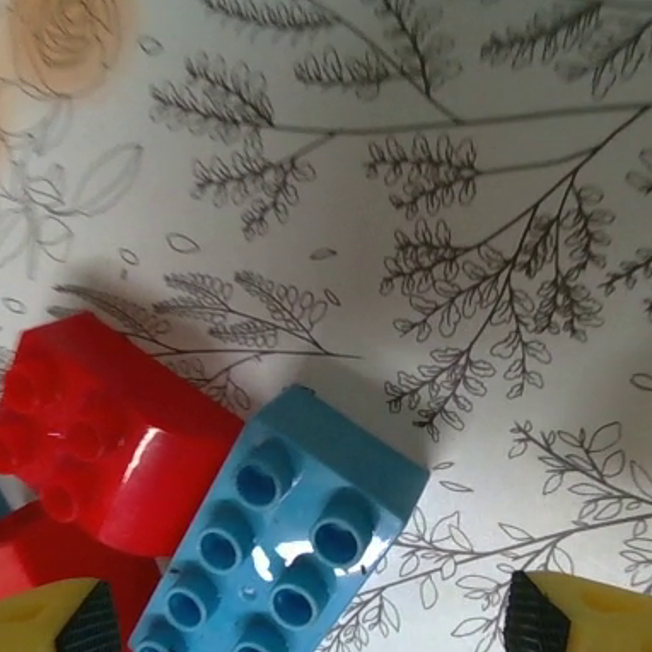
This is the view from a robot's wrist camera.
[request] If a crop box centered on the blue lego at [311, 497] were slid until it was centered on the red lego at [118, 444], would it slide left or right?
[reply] Left.
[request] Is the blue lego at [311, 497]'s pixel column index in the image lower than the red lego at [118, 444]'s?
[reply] No.
